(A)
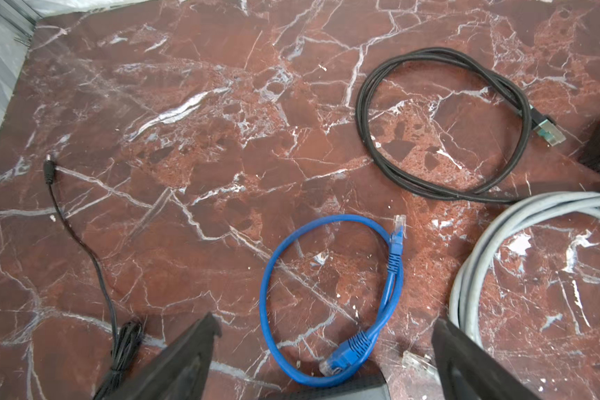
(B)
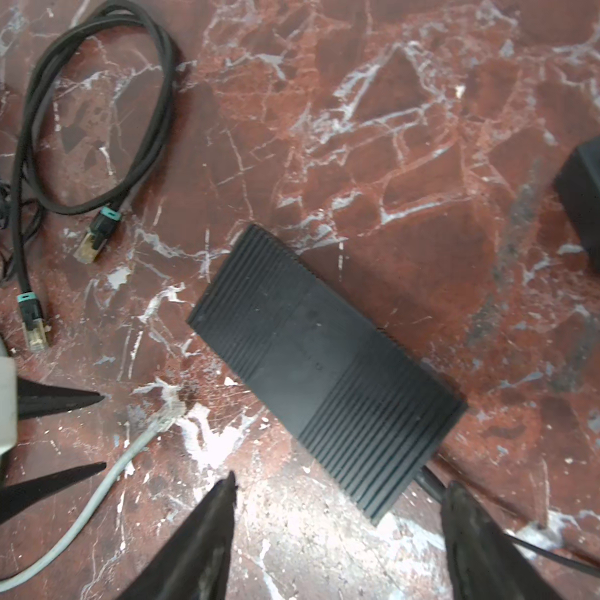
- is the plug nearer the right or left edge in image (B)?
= left
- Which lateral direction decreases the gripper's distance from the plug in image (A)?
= left
